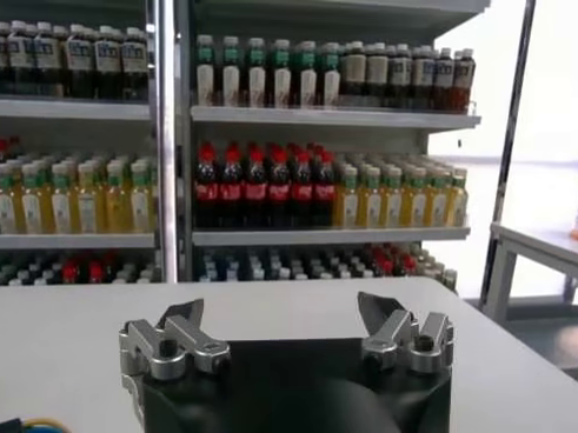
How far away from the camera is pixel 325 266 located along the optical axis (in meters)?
1.346

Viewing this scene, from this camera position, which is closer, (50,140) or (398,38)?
(50,140)

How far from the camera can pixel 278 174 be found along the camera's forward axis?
1158 mm

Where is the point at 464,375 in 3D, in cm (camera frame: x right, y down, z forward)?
(18.1, 16.5, 40.6)

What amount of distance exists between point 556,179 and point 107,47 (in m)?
2.119

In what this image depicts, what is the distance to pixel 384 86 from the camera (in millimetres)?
1191

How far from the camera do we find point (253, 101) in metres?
1.127

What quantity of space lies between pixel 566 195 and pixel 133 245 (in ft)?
6.982

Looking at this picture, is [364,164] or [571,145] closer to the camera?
[364,164]

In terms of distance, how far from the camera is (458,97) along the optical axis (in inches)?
48.76

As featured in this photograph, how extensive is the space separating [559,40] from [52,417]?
2321 mm

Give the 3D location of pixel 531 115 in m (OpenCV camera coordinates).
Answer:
(1.162, -0.482, 1.912)

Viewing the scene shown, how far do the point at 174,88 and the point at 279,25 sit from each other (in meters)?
0.583

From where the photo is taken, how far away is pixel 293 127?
4.780 feet

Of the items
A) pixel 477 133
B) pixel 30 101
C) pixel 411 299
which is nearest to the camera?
pixel 411 299

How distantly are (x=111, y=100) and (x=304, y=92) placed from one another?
0.543 metres

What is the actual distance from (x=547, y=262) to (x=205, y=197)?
0.897 m

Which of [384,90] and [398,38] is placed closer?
[384,90]

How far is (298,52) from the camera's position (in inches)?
44.50

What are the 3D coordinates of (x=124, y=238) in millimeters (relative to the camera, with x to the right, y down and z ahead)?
(-466, 62, 1082)

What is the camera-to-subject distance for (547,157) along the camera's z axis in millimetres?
1987

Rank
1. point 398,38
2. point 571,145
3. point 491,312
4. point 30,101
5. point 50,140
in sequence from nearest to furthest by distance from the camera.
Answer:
point 30,101 → point 491,312 → point 50,140 → point 398,38 → point 571,145

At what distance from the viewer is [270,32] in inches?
54.24
